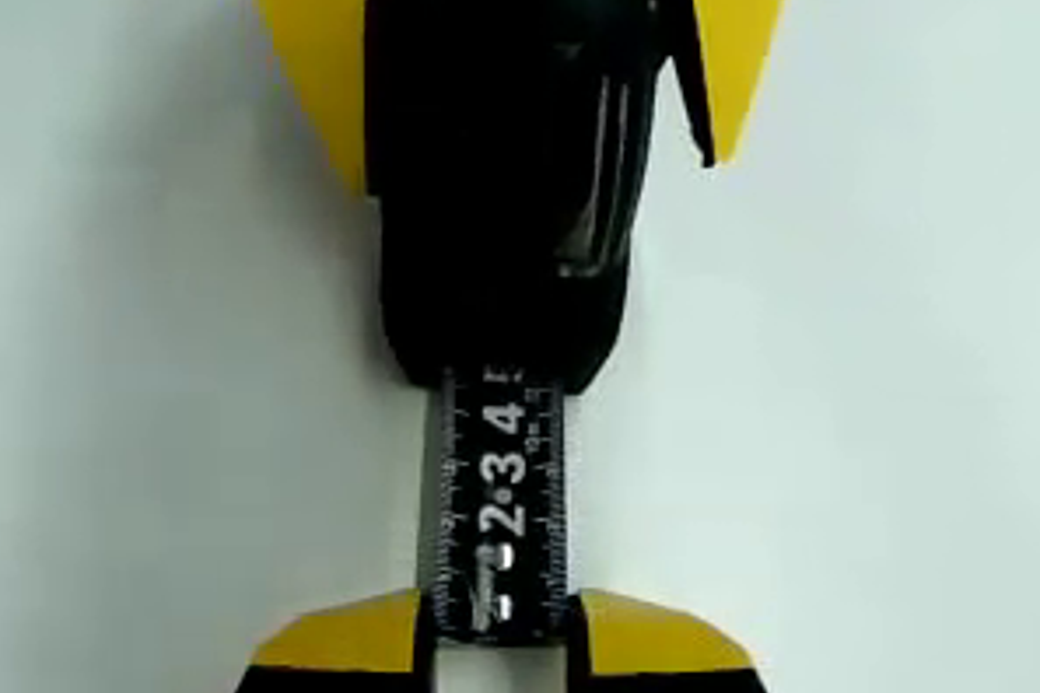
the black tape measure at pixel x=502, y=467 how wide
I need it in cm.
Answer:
2.2 cm.
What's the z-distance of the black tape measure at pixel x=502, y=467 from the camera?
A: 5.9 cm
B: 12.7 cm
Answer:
B
